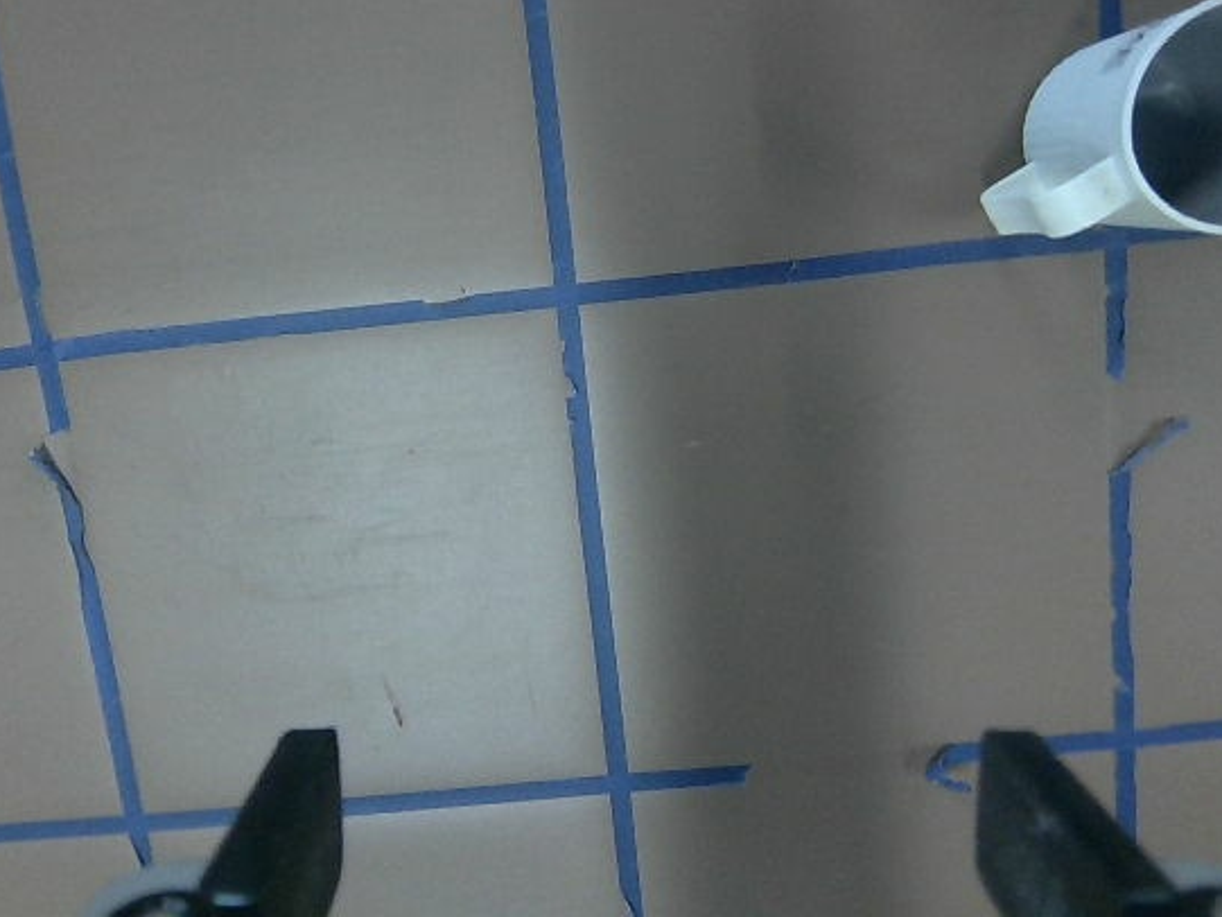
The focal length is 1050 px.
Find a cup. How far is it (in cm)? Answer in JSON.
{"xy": [1159, 127], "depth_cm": 44.5}
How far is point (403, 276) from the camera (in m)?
0.470
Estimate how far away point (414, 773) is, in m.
0.512
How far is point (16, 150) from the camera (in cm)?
46.5
